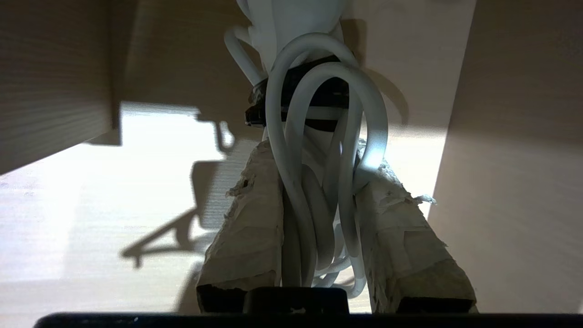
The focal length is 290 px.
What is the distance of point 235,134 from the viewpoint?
224 mm

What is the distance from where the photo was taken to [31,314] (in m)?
0.218

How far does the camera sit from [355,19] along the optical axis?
21.5cm

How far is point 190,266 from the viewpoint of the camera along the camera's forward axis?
23.7 cm

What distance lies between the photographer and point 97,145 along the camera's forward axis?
20.4 cm

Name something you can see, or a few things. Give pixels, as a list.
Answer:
- looped white cord (318, 91)
